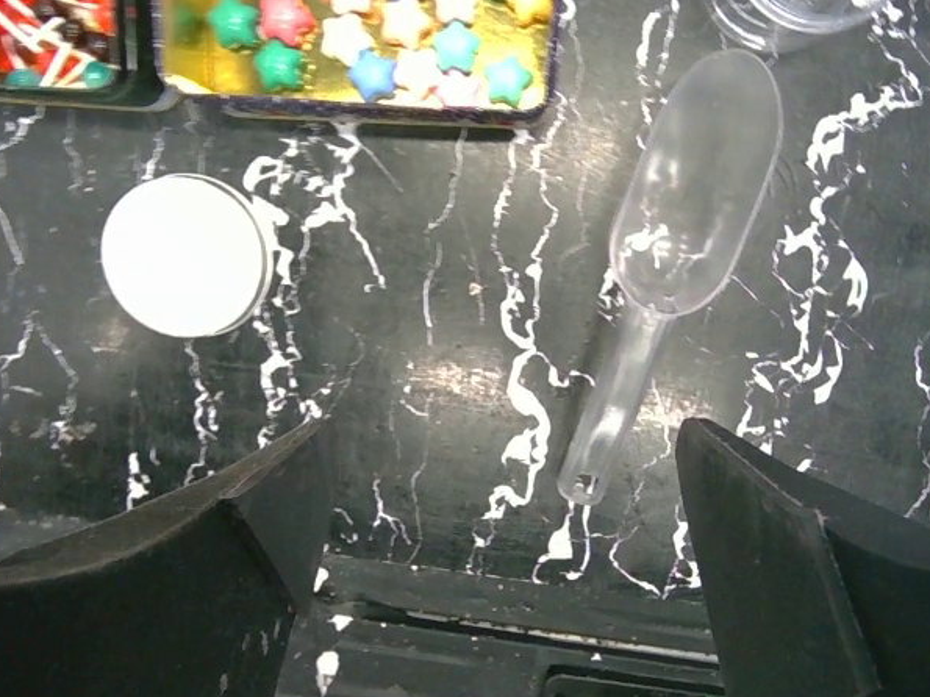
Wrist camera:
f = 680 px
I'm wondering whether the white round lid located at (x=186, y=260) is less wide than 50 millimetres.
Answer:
no
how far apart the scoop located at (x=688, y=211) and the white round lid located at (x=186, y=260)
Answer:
approx. 258 millimetres
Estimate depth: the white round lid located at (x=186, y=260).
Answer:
approx. 345 millimetres
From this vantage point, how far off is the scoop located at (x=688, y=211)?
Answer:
approx. 349 millimetres
